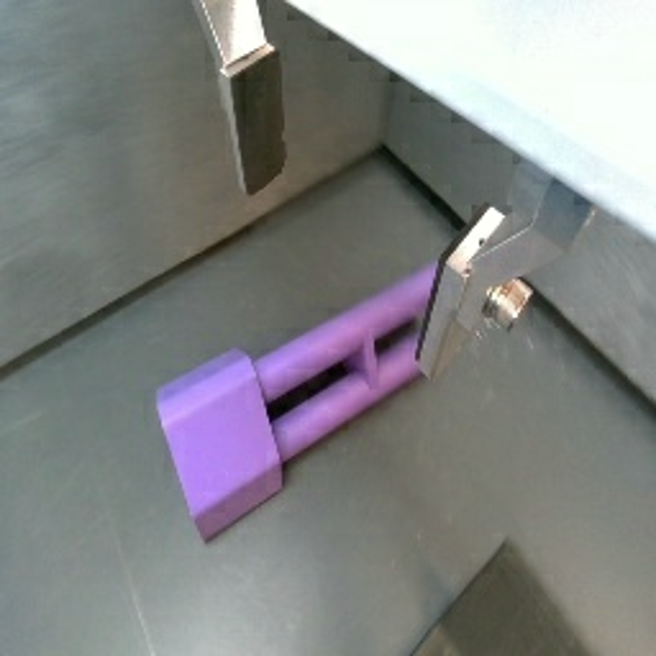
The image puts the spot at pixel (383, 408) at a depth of 21.7 cm.
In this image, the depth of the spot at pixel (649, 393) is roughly 20.9 cm.
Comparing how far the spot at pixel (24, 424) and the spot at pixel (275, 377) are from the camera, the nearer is the spot at pixel (275, 377).
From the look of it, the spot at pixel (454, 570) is 18.0 cm from the camera.
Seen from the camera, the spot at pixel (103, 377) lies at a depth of 22.5 cm.
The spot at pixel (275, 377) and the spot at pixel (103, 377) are 11.3 cm apart.
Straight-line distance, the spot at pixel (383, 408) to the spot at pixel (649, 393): 14.0 cm.
